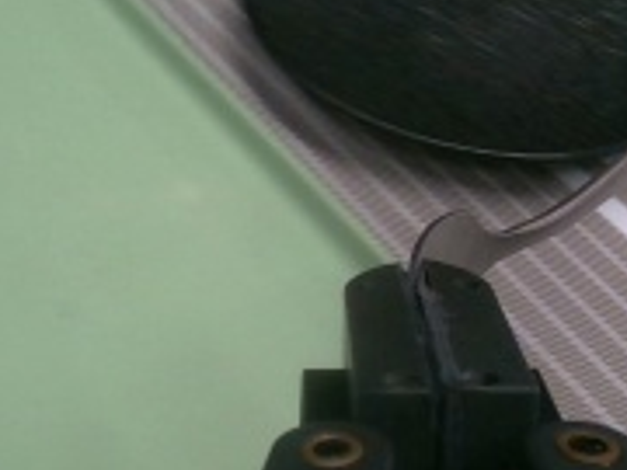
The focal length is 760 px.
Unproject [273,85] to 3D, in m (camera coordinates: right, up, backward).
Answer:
(-0.015, 0.059, -0.309)

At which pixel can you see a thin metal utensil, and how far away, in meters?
(583, 189), 0.280 meters

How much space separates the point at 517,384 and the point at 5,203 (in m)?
0.22

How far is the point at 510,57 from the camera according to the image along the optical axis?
12.47 inches

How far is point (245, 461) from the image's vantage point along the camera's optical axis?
0.682ft

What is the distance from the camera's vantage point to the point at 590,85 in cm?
30.7

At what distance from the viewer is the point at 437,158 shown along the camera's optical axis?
11.37 inches

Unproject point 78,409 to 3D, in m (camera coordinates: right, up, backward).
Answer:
(-0.067, -0.050, -0.215)

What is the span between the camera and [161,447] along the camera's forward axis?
8.24 inches

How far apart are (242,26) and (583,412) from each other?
0.21 metres

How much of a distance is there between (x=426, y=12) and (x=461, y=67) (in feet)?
0.12

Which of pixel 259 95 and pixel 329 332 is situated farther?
pixel 259 95

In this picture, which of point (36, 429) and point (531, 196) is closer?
point (36, 429)

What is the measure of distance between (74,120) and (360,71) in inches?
4.31

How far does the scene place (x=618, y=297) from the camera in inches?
9.93

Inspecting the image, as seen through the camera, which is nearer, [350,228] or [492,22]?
[350,228]

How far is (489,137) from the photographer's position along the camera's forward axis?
276 mm

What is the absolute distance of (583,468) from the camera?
68 mm
